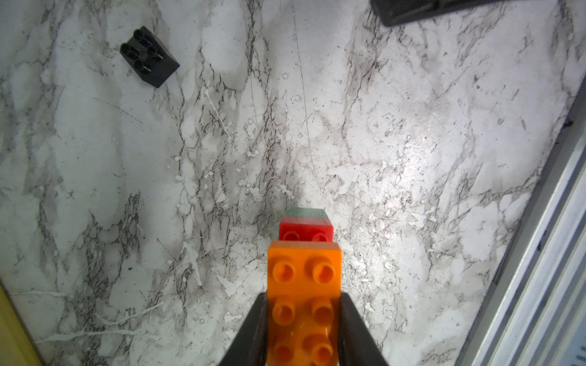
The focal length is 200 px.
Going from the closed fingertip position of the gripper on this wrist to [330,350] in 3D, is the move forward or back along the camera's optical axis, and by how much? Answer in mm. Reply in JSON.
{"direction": "back", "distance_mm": 18}

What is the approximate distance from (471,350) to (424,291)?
85 mm

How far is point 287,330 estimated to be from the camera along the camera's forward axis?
0.263ft

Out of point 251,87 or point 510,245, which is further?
point 510,245

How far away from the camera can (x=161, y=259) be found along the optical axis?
207mm

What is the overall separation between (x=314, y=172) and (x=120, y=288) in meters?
0.228

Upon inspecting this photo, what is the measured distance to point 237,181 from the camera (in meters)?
0.200

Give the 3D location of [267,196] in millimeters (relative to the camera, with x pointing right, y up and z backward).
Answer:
(-31, -9, -202)

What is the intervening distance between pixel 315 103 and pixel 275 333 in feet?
0.565

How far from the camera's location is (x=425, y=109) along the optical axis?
0.196m

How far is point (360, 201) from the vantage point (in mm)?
204

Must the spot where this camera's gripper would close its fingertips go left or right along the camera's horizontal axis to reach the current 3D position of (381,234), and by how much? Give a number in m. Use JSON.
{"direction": "right", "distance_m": 0.083}

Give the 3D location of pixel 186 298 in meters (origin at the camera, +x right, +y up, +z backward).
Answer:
(-0.117, -0.108, -0.212)

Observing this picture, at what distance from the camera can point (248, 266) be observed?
209 mm

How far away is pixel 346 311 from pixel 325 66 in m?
0.186

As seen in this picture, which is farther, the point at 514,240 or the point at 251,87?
the point at 514,240

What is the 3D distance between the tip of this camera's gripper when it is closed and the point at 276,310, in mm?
20

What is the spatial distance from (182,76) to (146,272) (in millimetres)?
185

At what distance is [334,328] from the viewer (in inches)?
3.15

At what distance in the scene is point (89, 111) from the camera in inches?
7.49

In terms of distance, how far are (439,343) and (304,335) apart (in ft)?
0.759

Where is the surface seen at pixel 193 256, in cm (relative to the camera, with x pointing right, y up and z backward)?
(-10.8, -6.6, -20.7)

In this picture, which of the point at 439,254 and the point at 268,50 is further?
the point at 439,254

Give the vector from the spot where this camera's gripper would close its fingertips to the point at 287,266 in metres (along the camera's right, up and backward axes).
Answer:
(-0.005, 0.021, 0.015)

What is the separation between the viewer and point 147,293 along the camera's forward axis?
0.210 m
